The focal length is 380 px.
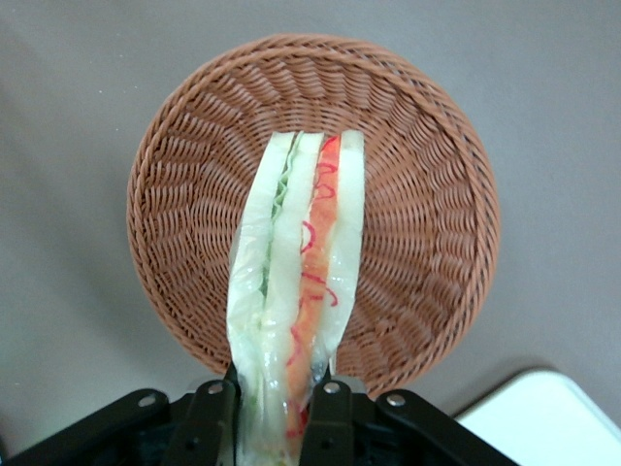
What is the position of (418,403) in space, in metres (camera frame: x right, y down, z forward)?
(0.030, 0.048, 0.108)

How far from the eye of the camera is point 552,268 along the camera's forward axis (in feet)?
1.053

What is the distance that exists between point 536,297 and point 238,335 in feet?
0.963

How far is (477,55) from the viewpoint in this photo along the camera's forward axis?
11.60 inches

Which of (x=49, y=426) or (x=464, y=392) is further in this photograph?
(x=49, y=426)

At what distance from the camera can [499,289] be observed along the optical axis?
33.2cm

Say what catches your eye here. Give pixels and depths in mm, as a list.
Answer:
- sandwich (296, 282): 145 mm
- tray (543, 418): 349 mm
- basket (427, 193): 312 mm

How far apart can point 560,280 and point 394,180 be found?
16.9 centimetres

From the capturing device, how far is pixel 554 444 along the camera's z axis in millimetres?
353

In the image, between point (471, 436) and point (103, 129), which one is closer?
point (471, 436)

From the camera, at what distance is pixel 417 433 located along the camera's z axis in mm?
95

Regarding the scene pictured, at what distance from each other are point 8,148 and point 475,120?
44.4cm

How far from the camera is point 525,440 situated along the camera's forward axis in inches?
14.05

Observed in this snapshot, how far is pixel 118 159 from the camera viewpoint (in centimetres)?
36.0

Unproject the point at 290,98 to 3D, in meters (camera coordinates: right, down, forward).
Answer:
(-0.019, -0.115, 0.311)

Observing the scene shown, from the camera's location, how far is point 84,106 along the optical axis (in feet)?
1.160

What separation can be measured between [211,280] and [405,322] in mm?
183
